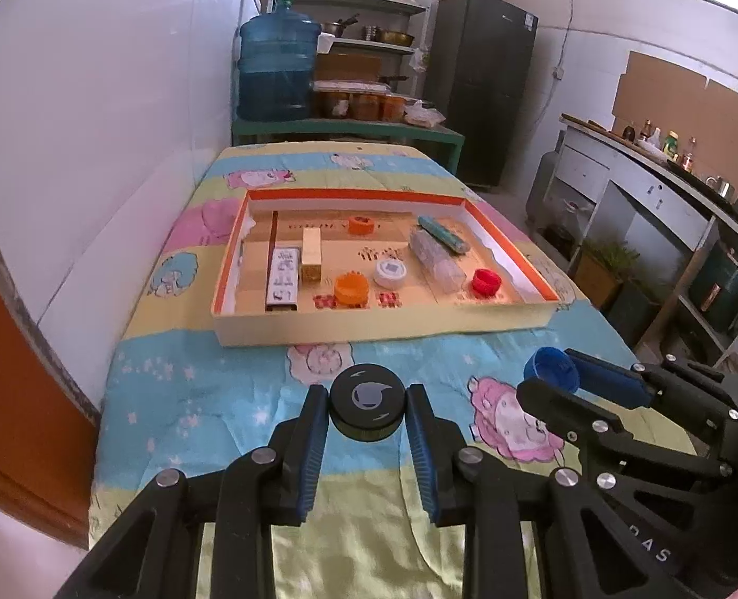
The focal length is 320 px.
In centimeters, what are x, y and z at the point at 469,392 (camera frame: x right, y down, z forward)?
(7.3, 6.7, 21.9)

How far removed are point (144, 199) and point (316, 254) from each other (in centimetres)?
20.7

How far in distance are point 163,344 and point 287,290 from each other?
112 mm

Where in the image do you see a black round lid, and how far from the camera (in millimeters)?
(367, 399), 114 millimeters

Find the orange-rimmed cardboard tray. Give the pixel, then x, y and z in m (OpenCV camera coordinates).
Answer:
(372, 322), at (0.002, 0.017, 0.233)

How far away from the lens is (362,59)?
0.937m

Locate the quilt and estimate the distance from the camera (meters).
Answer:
(204, 390), 0.189 meters

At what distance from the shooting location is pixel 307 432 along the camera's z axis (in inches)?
3.49

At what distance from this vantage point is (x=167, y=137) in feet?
1.073

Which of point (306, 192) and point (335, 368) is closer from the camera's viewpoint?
point (335, 368)

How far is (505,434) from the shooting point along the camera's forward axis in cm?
19.4

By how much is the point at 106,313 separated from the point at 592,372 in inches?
13.20

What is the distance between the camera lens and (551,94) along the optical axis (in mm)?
1661

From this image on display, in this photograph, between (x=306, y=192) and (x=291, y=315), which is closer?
(x=291, y=315)

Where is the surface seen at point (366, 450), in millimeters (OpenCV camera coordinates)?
(-2, 90, 178)

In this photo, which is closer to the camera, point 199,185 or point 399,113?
point 199,185

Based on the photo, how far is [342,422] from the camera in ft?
0.359

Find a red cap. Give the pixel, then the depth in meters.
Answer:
(487, 281), 0.325 meters

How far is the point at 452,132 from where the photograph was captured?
1.068 meters

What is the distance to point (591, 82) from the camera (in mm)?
1321

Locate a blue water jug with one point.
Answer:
(276, 66)

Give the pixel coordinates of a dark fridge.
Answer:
[482,81]

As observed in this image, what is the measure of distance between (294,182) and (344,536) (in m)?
0.482
